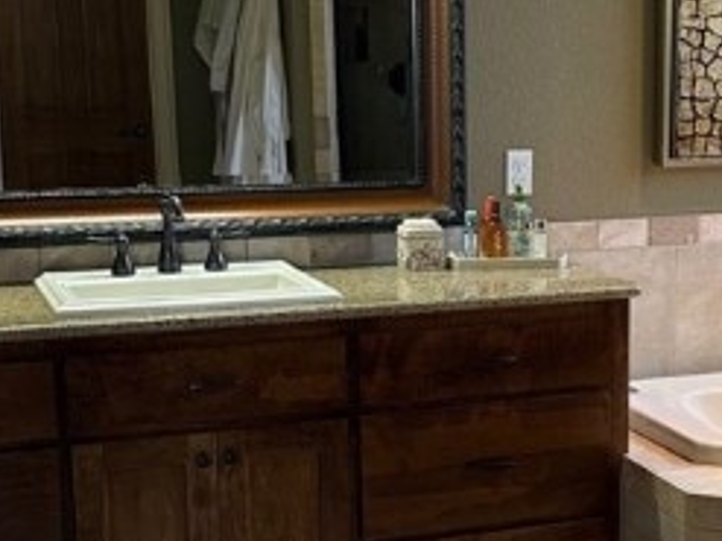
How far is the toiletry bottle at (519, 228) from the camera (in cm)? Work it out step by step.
Endpoints: (519, 191), (519, 258)
Physical size ≈ 15.5 cm
Apparent size = 258 − 191 = 67 px
Focal length ≈ 1510 px
Depth = focal length × physical size ÷ apparent size = 1510 × 15.5 ÷ 67 = 349.3 cm
